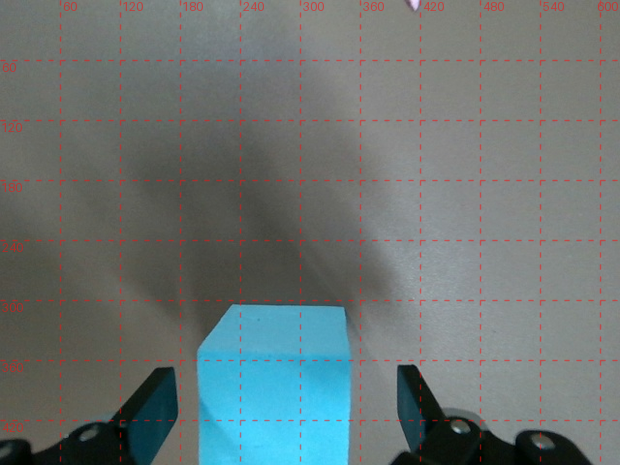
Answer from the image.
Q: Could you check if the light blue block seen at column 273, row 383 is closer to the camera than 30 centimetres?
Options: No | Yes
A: Yes
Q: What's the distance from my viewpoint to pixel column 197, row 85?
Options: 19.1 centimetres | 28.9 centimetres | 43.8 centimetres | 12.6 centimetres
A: 19.1 centimetres
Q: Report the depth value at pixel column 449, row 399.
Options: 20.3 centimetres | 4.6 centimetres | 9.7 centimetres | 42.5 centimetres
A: 20.3 centimetres
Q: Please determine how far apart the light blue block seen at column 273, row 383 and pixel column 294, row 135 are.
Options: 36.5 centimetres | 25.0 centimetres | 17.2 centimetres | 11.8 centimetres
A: 11.8 centimetres
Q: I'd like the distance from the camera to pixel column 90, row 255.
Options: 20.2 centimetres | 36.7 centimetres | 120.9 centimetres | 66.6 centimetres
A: 20.2 centimetres
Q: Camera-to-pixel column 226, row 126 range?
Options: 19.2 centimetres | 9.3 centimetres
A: 19.2 centimetres
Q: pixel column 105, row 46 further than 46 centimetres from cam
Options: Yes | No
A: No
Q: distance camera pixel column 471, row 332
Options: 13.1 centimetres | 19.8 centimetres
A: 19.8 centimetres
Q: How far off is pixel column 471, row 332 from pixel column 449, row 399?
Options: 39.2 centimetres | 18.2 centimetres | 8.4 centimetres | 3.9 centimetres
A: 3.9 centimetres
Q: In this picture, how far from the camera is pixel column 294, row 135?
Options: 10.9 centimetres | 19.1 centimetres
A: 19.1 centimetres
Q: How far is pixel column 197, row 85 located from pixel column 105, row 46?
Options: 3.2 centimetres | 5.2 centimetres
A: 5.2 centimetres
